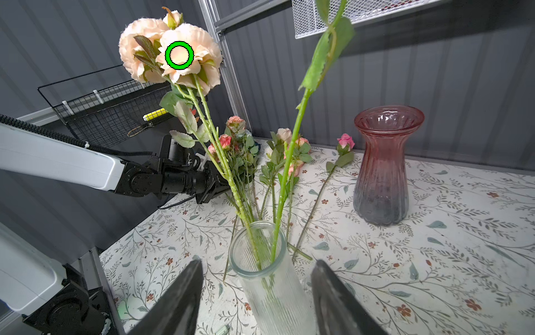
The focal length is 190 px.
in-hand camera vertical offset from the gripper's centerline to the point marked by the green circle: 9 cm up
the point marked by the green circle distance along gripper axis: 19 cm
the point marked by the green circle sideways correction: 9 cm left
